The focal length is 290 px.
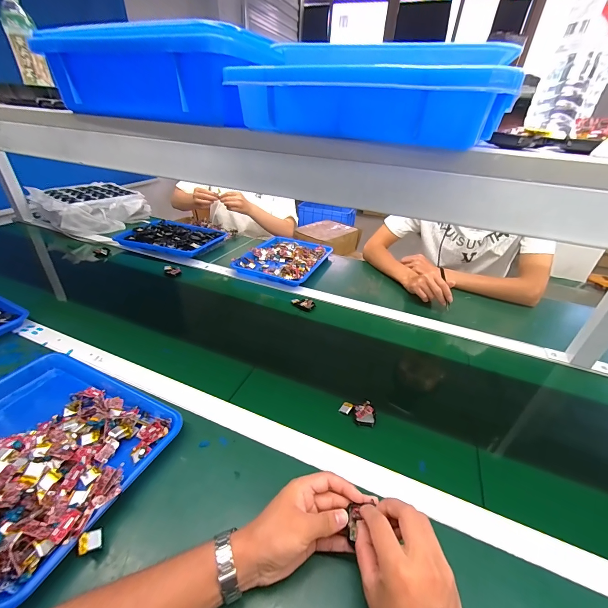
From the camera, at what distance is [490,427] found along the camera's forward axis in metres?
1.11

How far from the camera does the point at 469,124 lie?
0.19 meters

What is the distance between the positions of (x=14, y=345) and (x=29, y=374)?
13.6cm

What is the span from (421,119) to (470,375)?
1.18m

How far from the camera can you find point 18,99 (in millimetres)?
428

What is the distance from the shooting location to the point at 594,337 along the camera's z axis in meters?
0.59

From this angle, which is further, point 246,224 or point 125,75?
point 246,224

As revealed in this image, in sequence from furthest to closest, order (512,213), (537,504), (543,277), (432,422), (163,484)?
(432,422) > (537,504) > (543,277) > (163,484) > (512,213)

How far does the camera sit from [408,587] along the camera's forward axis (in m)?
0.24

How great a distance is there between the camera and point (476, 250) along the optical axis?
2.949ft

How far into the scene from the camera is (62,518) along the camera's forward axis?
333 millimetres

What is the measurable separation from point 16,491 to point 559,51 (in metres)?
0.86

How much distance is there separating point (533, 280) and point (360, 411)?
2.141 ft

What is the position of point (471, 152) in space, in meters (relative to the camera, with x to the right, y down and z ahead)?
(0.125, -0.112, 0.219)

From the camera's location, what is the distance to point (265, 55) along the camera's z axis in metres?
0.26

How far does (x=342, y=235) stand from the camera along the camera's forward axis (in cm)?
234.8

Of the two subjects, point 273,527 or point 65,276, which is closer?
point 273,527

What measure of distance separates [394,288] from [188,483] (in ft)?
2.32

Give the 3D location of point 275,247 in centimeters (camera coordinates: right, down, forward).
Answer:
(-10.2, -20.0, 104.5)

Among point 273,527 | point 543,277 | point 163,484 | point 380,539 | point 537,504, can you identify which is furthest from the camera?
point 537,504

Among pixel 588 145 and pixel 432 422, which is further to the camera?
pixel 432 422

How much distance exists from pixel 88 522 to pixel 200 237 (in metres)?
0.84

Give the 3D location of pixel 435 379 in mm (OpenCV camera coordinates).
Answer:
(501, 287, 1122)
